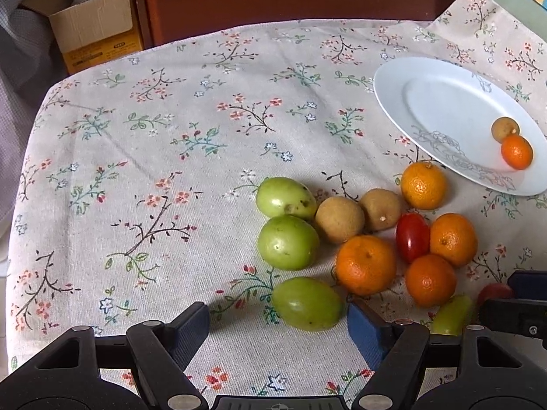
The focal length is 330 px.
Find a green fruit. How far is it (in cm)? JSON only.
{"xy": [307, 304], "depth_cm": 15.0}
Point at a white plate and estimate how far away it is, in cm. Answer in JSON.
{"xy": [444, 107], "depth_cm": 28.1}
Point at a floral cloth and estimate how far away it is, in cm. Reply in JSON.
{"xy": [152, 150], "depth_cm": 23.1}
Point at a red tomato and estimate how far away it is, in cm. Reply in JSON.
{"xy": [412, 233], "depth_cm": 18.2}
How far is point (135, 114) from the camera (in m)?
0.26
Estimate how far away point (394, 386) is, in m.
0.07
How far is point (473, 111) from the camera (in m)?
0.28
